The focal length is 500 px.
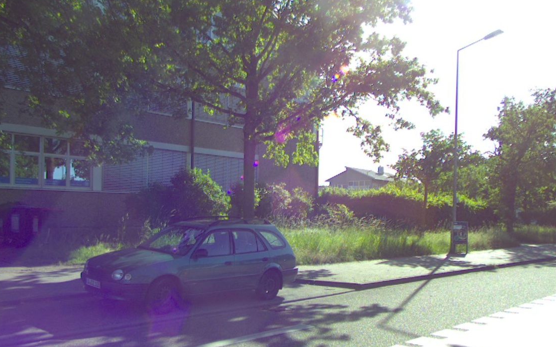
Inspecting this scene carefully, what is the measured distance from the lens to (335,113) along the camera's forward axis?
18437mm

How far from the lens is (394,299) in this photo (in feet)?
32.0

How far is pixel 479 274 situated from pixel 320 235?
4.63 m

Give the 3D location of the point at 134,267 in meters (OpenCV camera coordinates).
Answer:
(-2.14, 1.35, 7.19)

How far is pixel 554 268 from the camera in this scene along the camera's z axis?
17.0 m

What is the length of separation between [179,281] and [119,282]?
103cm

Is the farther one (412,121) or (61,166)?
(61,166)

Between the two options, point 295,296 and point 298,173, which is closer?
point 295,296

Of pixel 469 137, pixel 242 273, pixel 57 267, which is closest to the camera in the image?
pixel 242 273

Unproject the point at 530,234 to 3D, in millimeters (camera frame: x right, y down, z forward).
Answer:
(14993, 3673, 32860)

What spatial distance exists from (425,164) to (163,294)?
2059 centimetres

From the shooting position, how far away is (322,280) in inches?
453

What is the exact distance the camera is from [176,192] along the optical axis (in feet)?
57.4

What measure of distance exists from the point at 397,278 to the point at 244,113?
7.54 m

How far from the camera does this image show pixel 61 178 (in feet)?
65.2

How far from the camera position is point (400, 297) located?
33.0ft

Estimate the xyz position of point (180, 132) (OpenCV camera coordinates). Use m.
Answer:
(-4.88, -1.97, 24.62)

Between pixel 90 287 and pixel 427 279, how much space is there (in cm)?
872

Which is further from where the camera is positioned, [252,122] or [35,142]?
[35,142]

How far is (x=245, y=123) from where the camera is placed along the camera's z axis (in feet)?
53.8

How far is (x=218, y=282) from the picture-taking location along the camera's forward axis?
826 cm

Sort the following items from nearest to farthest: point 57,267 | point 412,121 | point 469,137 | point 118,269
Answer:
1. point 118,269
2. point 57,267
3. point 412,121
4. point 469,137

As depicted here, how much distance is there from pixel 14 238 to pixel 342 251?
1088 cm
